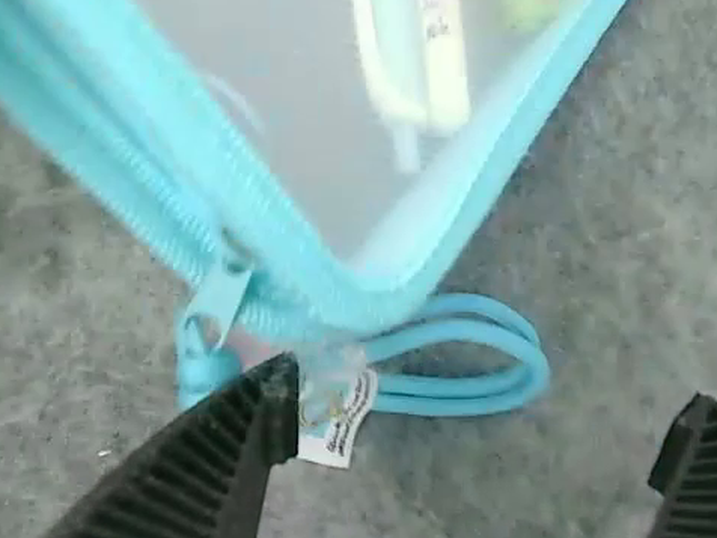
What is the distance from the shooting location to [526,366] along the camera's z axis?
20.7cm

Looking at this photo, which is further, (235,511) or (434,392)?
(434,392)

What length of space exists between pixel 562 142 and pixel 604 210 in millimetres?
26

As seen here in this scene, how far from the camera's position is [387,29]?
0.205m

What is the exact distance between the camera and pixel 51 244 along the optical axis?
18.3 centimetres

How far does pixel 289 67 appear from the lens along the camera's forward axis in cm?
19.8

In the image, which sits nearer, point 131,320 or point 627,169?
point 131,320

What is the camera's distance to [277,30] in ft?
0.647

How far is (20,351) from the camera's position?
0.182 meters

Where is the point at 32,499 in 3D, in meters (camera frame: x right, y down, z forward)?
(-0.088, 0.062, 0.184)

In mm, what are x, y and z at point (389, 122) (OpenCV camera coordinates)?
(9, -44, 205)

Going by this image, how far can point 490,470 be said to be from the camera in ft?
0.697

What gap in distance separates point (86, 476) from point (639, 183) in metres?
0.191

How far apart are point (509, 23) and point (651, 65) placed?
0.169ft

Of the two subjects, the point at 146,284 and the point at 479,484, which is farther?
the point at 479,484

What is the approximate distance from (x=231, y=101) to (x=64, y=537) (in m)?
0.137

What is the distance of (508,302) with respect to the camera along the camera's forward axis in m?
0.214
